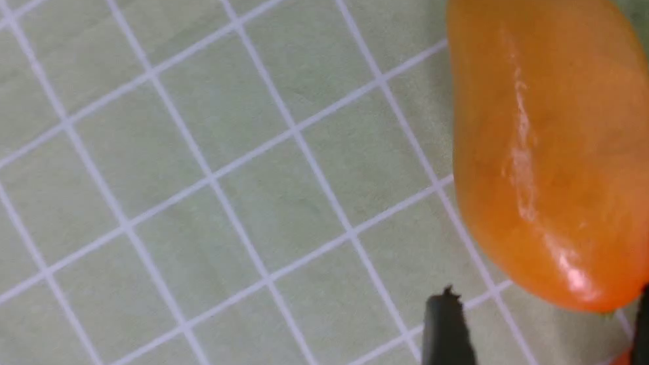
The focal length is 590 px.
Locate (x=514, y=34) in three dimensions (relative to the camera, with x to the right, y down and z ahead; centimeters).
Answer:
(6.0, -4.7, 19.1)

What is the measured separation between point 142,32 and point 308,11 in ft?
0.22

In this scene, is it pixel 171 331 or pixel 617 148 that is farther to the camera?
pixel 171 331

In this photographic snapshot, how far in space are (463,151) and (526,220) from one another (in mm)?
33

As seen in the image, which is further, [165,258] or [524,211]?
[165,258]

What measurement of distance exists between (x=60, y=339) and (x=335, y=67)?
0.16 meters

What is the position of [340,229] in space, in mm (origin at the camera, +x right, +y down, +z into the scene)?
(6, 19, 244)

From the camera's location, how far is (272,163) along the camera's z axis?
24.3 cm

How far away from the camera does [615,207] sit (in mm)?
183

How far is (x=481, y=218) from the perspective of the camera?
0.20 m

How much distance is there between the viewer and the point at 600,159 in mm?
182

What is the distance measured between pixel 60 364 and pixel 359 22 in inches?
7.48

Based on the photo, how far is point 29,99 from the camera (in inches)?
9.66

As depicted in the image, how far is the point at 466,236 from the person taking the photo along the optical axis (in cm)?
24.3

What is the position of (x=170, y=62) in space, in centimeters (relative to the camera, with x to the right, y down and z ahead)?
(-6.3, -4.9, 24.3)

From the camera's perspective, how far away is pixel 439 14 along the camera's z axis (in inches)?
9.41

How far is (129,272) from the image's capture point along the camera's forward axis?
247 millimetres

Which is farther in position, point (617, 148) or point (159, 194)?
point (159, 194)

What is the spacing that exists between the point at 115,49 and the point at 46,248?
87 millimetres

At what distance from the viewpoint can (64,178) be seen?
9.69 inches

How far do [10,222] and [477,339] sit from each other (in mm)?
200
